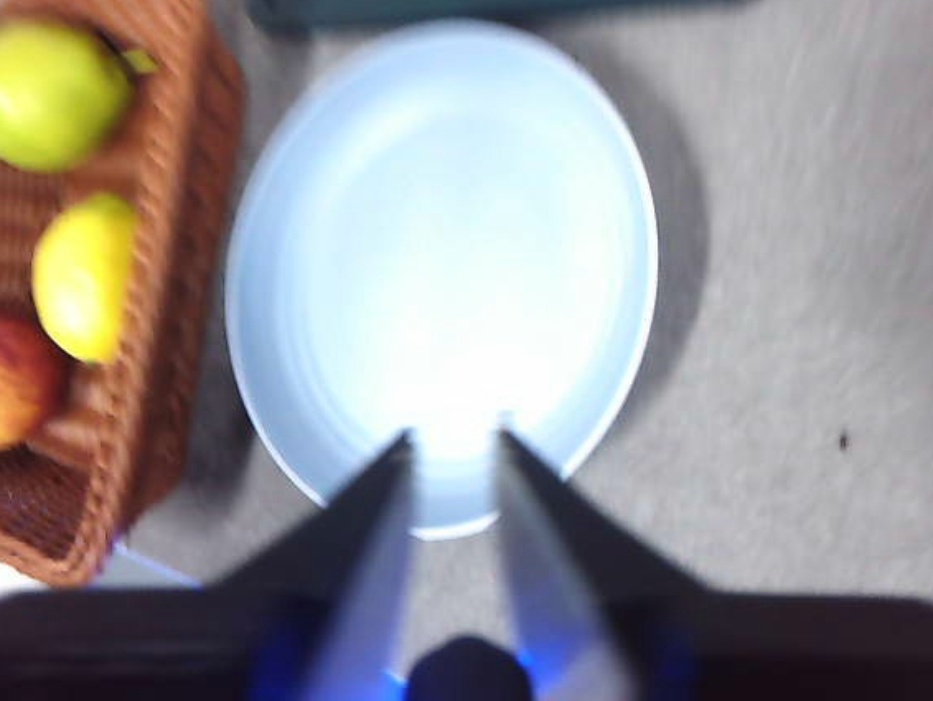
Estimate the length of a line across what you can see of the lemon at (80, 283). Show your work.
Physical size ≈ 8.1 cm
Edge pixels: (68, 353), (96, 193)
Size in pixels = sqrt((96 - 68)^2 + (353 - 193)^2) = 162 px
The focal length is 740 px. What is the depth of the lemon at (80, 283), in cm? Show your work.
Distance = focal length * physical size / size in pixels = 740 * 8.1 / 162 = 37.0 cm
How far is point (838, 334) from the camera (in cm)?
23.4
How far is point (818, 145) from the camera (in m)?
0.24
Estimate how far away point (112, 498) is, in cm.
30.6
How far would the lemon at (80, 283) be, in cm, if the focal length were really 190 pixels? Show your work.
Distance = focal length * physical size / size in pixels = 190 * 8.1 / 162 = 9.5 cm
